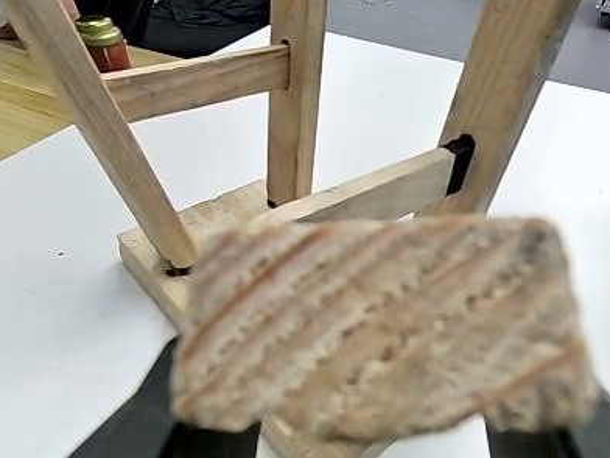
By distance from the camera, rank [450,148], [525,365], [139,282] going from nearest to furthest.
[525,365] < [450,148] < [139,282]

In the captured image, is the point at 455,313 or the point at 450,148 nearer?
the point at 455,313

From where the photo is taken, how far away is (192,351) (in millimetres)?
63

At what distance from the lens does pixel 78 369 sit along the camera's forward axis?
29.9cm

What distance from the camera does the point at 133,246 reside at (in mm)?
344

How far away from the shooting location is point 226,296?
0.207 feet

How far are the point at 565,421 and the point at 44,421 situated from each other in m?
0.294

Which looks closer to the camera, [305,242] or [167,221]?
[305,242]

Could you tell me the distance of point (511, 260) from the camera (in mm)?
56

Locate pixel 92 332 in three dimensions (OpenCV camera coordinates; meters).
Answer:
(-0.137, 0.068, 0.321)

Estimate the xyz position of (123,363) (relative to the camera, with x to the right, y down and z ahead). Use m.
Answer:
(-0.111, 0.084, 0.302)

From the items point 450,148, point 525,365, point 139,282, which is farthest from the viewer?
point 139,282

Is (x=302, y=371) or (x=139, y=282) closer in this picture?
(x=302, y=371)

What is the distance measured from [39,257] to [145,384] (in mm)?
347

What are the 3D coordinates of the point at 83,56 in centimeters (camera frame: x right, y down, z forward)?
(-9.0, -7.0, 21.4)

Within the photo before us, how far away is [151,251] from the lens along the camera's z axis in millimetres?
337

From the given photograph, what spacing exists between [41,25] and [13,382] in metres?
0.204

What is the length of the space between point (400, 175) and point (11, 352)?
263 millimetres

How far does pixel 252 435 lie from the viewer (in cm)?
8.3

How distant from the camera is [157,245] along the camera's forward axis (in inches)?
11.61

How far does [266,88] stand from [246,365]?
0.257 m

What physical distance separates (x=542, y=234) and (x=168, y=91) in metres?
0.241

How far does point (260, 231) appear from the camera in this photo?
6.5 centimetres
